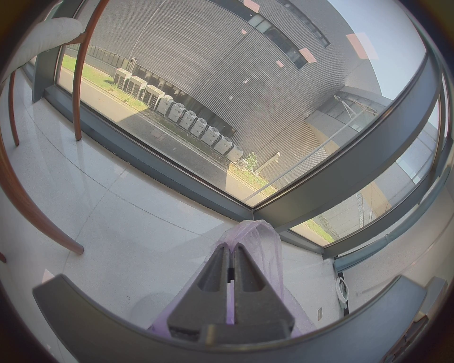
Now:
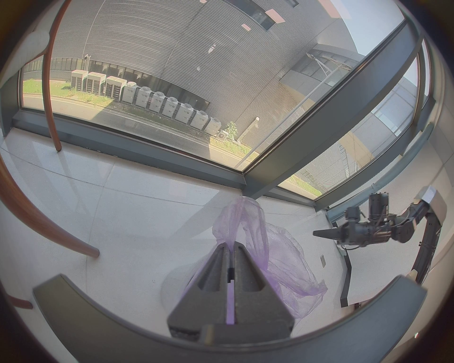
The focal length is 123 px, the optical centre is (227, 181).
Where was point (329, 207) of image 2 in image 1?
[338, 256]
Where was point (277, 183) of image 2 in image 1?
[290, 226]
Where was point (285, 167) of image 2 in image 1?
[298, 213]
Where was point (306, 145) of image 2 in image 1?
[325, 192]
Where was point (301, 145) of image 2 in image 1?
[320, 191]
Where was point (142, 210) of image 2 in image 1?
[138, 224]
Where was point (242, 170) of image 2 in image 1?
[252, 206]
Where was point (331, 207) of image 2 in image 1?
[340, 256]
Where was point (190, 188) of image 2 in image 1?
[194, 214]
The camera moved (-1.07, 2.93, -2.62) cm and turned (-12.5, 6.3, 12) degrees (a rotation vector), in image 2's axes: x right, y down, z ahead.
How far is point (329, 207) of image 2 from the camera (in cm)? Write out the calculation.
Same point in image 1: (338, 256)
Lens distortion: too large to triangulate
Depth: about 186.3 cm
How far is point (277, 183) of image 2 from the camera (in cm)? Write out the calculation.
Same point in image 1: (290, 226)
Lens distortion: too large to triangulate
Depth: about 56.4 cm
